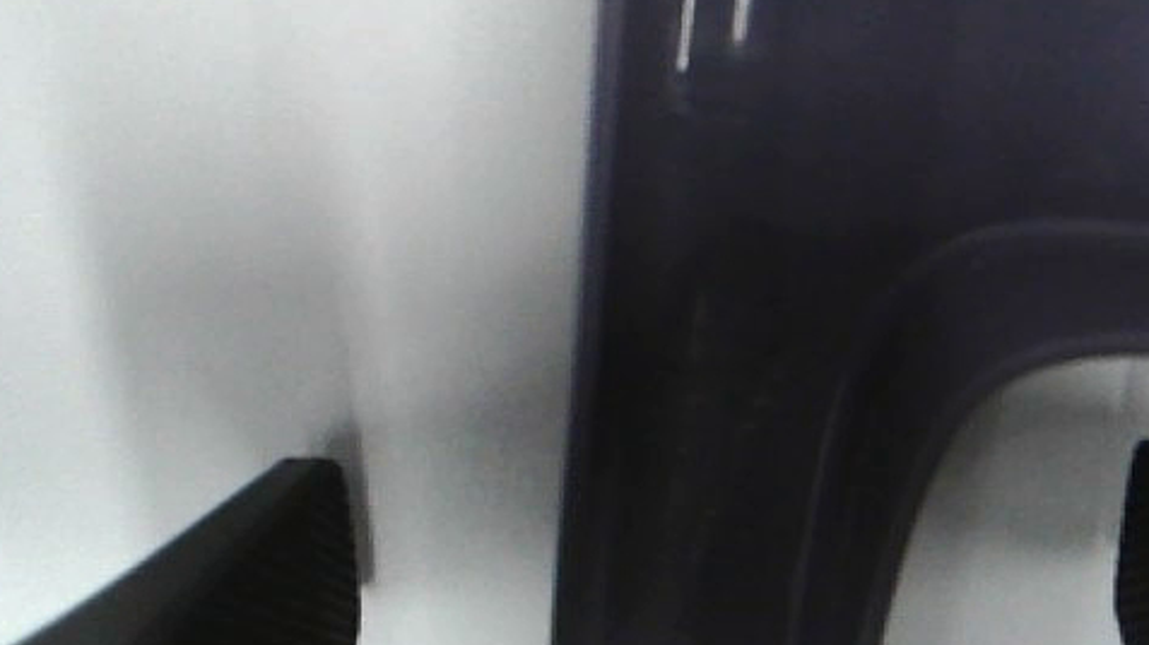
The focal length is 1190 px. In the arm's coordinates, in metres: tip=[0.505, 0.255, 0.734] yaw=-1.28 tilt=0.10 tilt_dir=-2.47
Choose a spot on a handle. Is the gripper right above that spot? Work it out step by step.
Handle: pixel (714, 540)
Going straight down, the gripper lands at: (728, 526)
Error right in the image ≈ -0.002 m
Error up in the image ≈ -0.002 m
Image right, in the arm's axes = (cos(yaw), sin(yaw)) = (cos(-1.28), sin(-1.28)) = (0.287, -0.958)
Image up, in the arm's axes = (-sin(yaw), cos(yaw)) = (0.958, 0.287)
Move = error right · image right + error up · image up = -0.002 · (0.287, -0.958) + (-0.002) · (0.958, 0.287) = (-0.002, 0.001) m
New position = tip + move = (0.505, 0.255) + (-0.002, 0.001) = (0.503, 0.256) m
Distance to move = √((-0.002)² + 0.001²) = 0.002 m
Lined up (within 0.02 m)? 0.002 < 0.02, so yes
